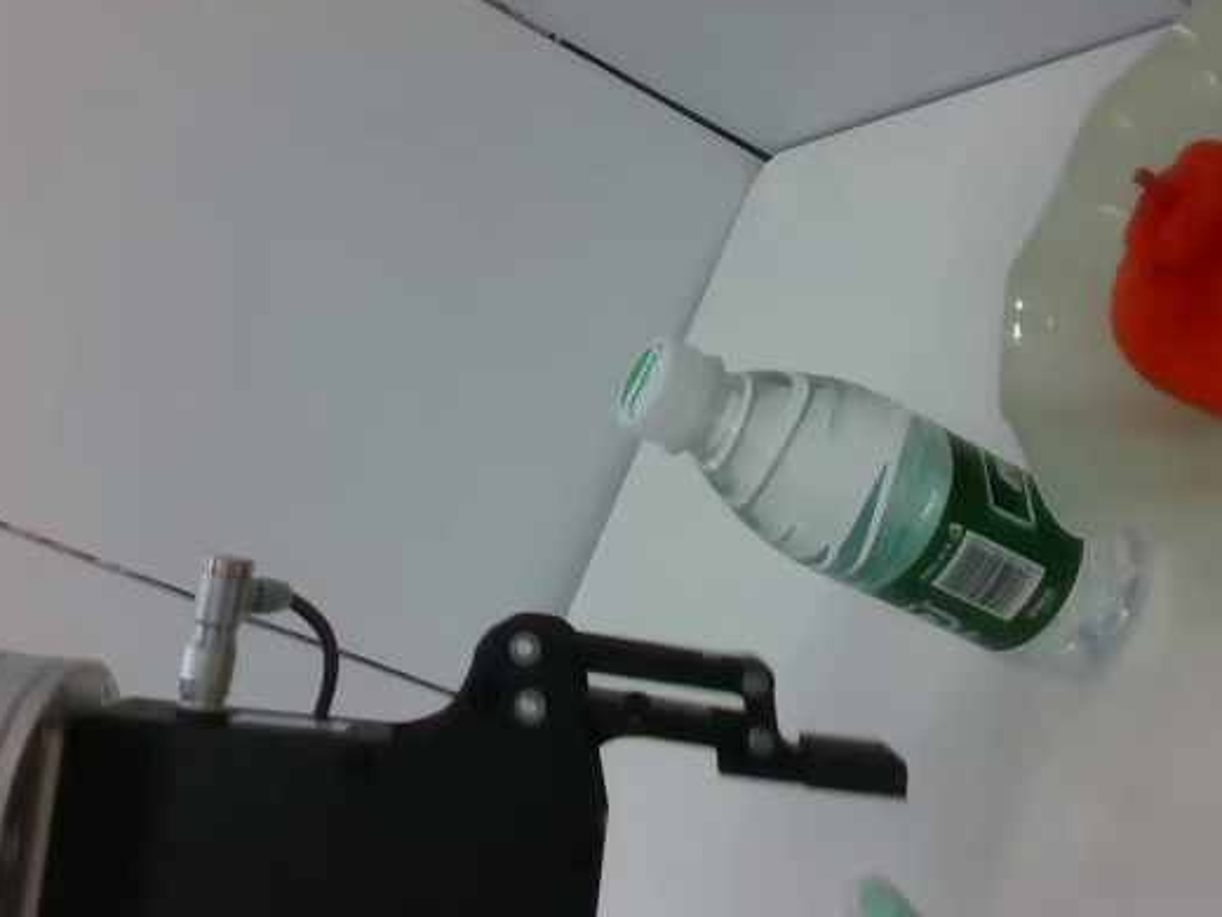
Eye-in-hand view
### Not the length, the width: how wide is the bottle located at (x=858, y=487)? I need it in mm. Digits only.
57

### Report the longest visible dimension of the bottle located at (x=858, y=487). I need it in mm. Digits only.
183

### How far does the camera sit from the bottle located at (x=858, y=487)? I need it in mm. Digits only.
432

